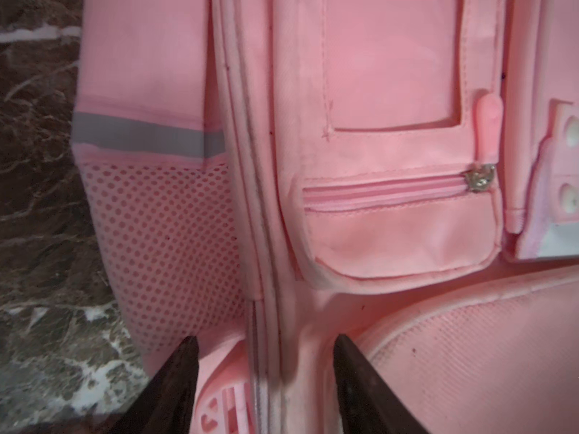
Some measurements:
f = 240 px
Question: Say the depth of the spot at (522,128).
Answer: Measured from the camera, the spot at (522,128) is 11.2 cm away.

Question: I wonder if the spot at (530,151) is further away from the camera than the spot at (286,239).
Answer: yes

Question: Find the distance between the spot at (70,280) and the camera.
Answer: Measured from the camera, the spot at (70,280) is 10.7 cm away.

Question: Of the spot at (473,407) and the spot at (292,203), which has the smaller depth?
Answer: Between the spot at (473,407) and the spot at (292,203), the lens is nearest to the spot at (292,203).

